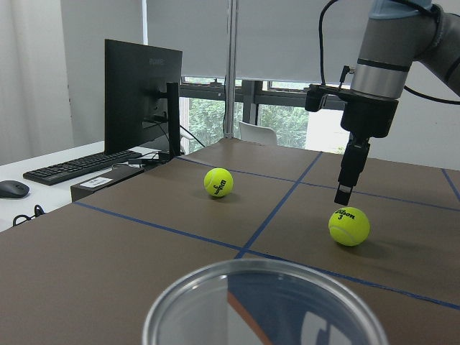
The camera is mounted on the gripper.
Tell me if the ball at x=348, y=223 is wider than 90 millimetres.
no

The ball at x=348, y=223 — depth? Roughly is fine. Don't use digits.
five hundred sixty-six millimetres

